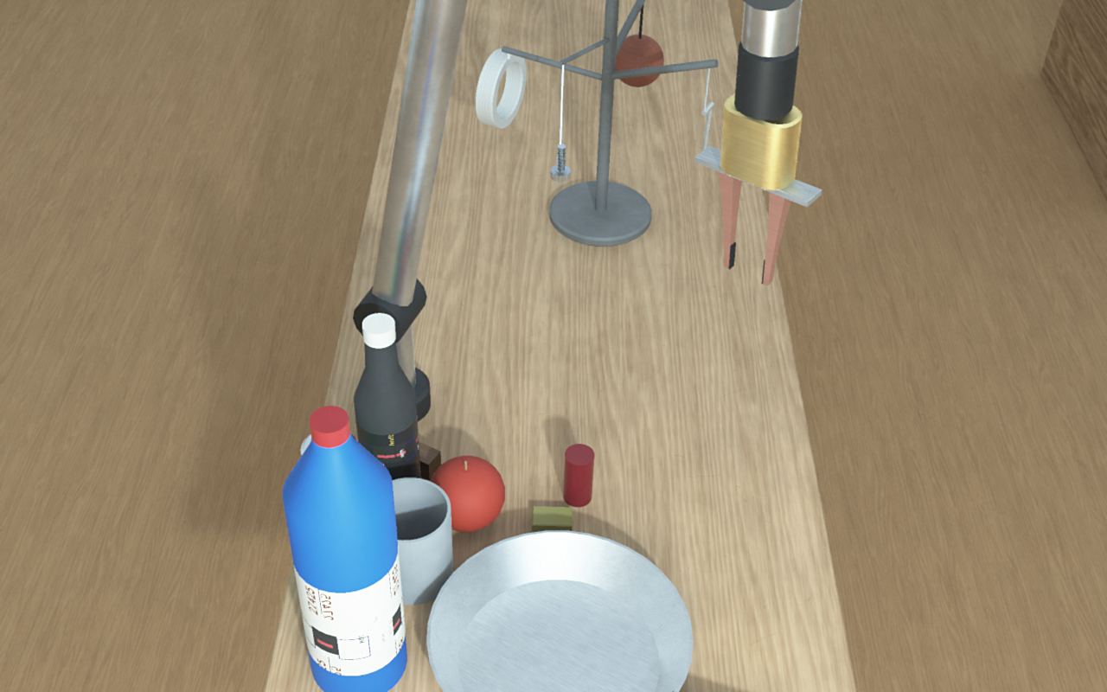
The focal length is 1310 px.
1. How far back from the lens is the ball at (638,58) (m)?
1.65
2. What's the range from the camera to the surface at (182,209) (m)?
2.78
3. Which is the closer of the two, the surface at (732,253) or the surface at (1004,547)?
surface at (732,253)
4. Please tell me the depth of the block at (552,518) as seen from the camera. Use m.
1.32
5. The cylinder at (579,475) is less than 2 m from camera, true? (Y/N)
Y.
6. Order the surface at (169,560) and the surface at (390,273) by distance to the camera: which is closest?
surface at (390,273)
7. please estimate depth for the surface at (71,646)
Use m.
1.95
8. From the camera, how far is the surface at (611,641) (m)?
1.22
